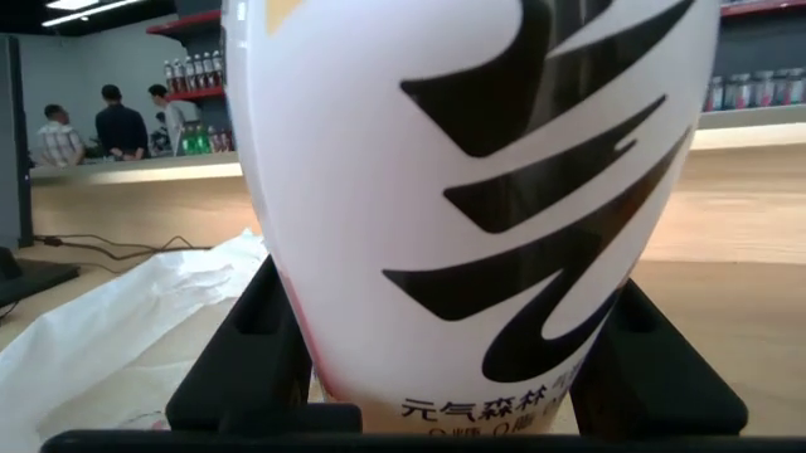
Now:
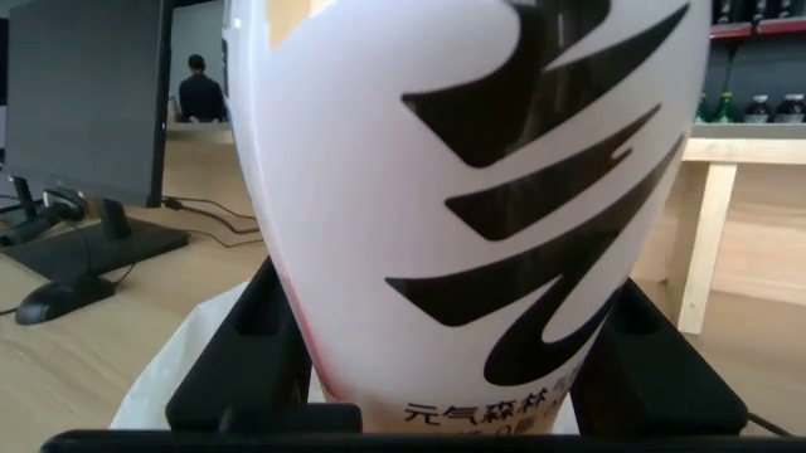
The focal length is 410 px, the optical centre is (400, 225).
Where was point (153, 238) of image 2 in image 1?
[40, 274]
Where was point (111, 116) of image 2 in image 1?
out of view
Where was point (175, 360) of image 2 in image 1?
[2, 347]
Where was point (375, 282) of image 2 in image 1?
moved
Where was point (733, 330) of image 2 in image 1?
hidden
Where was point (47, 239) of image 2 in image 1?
out of view
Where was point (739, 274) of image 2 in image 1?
hidden
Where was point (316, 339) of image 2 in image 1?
on the gripper
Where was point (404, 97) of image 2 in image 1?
moved
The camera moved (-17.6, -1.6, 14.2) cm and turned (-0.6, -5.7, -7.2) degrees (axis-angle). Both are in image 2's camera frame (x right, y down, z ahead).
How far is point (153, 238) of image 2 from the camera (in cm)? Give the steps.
Same point in image 1: (40, 274)
Lens distortion: small
With the camera's turn undone = (40, 274) rotated by (0.6, 5.7, 7.2) degrees = (104, 227)
Parallax in x = 104 - 153 = -49 px
Pixels from centre = 104 - 400 = -296 px
Depth = (focal length * move right - pixels from centre * move ahead) / parallax = (410 * (-17.6) - (-296) * 14.2) / (-49) = (-7216 - (-4203.2)) / (-49) = -3012.8 / (-49) = 61.5 cm
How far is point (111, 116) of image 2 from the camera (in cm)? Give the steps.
Same point in image 1: out of view, so can't triangulate
Depth: about 50.3 cm
